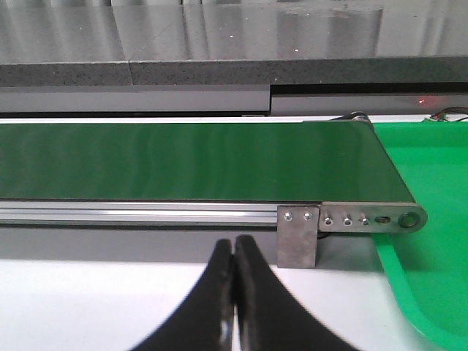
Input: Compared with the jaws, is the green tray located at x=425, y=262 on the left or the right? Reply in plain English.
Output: Aligning the TCP with the green tray located at x=425, y=262 requires a shift to the right.
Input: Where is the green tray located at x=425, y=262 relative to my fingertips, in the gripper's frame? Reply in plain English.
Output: The fingertips will meet the green tray located at x=425, y=262 after a gripper-frame move of 16.5 cm right, 11.9 cm down and 17.1 cm forward.
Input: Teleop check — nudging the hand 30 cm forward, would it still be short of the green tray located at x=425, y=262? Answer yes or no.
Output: no
